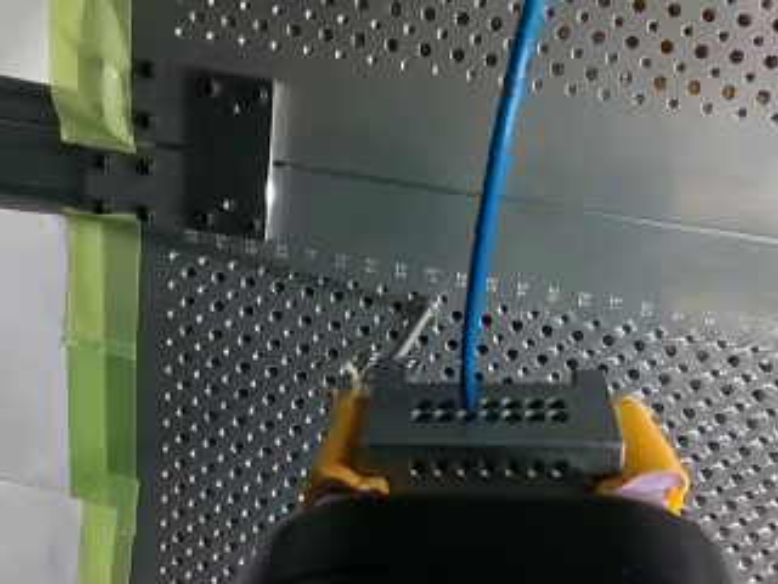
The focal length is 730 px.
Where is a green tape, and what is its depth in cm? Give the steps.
Position in the image: (83, 69)
Edges: (53, 76), (130, 74)
Apparent size = √((130 − 53)² + (76 − 74)²) = 77 px
True size ≈ 4.8 cm
Depth = focal length × true size / apparent size = 730 × 4.8 / 77 = 45.5 cm
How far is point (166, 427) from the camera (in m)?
0.519
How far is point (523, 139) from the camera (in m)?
0.447
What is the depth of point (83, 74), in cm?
45.4
